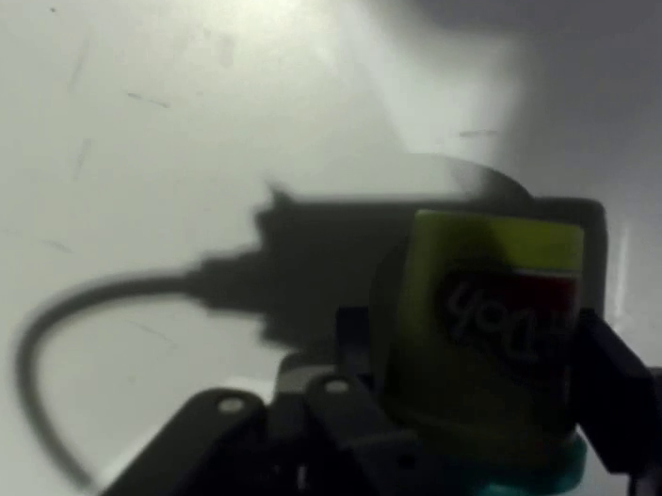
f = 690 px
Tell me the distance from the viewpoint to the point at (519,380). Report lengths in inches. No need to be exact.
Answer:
6 in
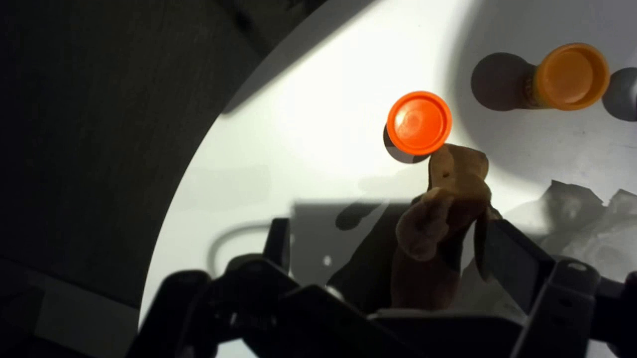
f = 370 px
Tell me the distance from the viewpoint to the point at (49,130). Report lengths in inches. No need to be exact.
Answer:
47 in
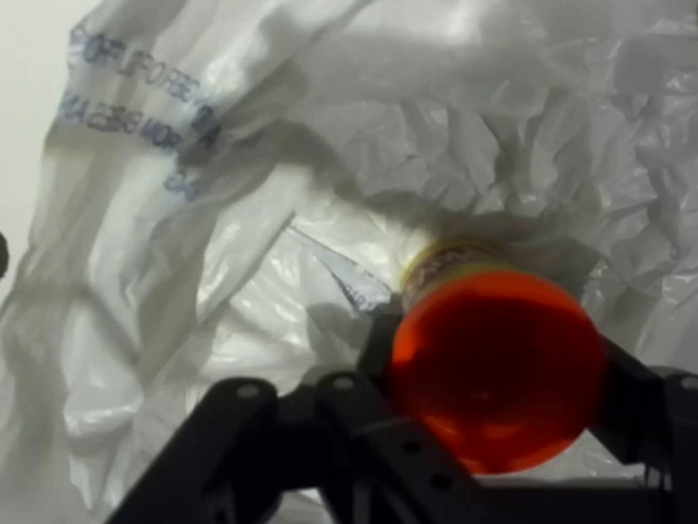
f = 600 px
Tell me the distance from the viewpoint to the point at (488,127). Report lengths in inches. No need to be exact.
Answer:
6 in
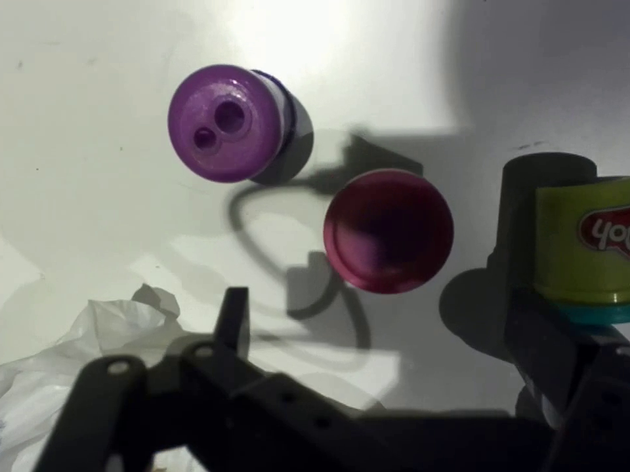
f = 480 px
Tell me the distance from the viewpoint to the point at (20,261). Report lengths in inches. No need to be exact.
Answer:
11 in
